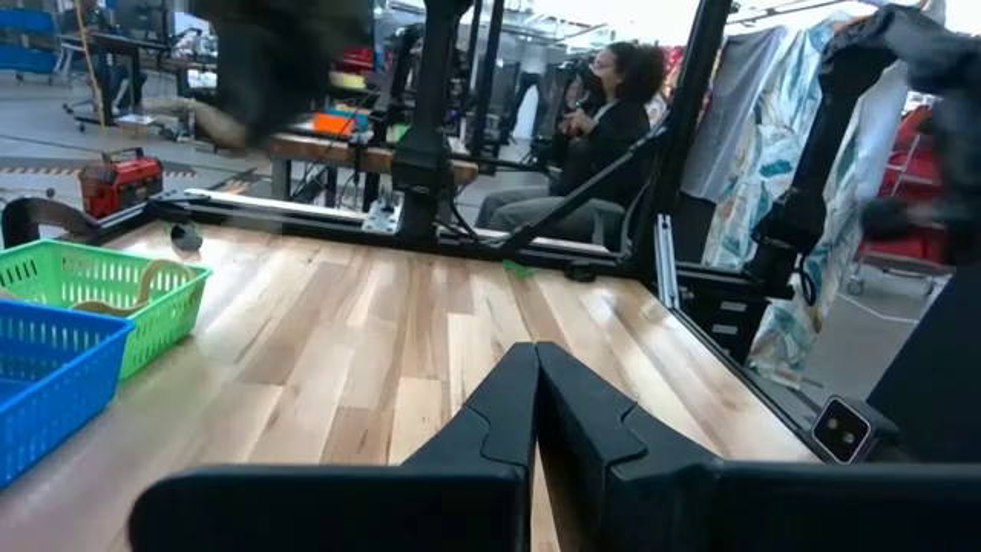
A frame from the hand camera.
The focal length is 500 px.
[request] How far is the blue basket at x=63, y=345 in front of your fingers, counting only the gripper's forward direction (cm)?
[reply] 19.9
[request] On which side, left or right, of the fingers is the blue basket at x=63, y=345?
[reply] left
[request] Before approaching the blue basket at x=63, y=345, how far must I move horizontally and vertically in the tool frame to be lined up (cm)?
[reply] 30.1 to the left, then 9.9 down
